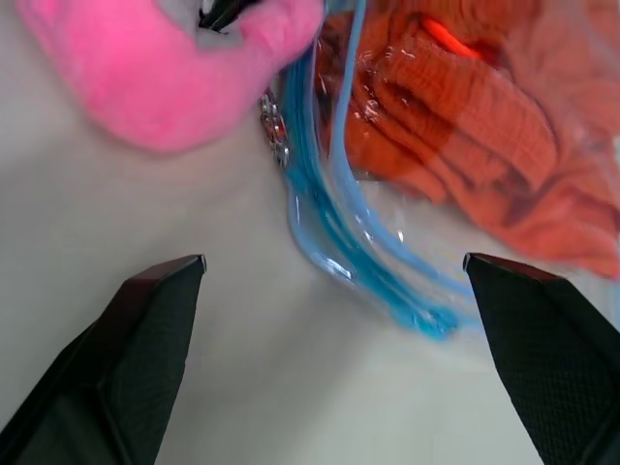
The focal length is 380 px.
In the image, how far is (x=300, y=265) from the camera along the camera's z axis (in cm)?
14.1

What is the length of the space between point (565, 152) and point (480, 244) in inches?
2.68

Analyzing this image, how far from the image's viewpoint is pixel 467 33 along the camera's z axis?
0.534 feet

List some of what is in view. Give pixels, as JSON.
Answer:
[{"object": "clear plastic pouch", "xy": [329, 208]}]

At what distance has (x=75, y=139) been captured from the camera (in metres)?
0.121

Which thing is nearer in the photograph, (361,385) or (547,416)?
(547,416)

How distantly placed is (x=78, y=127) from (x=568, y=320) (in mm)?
139

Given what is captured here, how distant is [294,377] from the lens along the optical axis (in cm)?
12.6

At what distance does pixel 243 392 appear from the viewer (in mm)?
114

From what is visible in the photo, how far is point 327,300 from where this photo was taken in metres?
0.141

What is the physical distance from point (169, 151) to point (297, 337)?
7.8cm

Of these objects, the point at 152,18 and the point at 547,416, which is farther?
the point at 152,18

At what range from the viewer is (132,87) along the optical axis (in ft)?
0.354

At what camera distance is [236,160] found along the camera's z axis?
14.4cm

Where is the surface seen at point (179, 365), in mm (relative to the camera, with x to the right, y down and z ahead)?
(-27, 29, 81)

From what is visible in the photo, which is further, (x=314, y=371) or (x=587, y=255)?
(x=587, y=255)

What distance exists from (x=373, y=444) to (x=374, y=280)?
0.057 m

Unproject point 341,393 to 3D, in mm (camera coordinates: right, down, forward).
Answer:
(13, 56, 131)
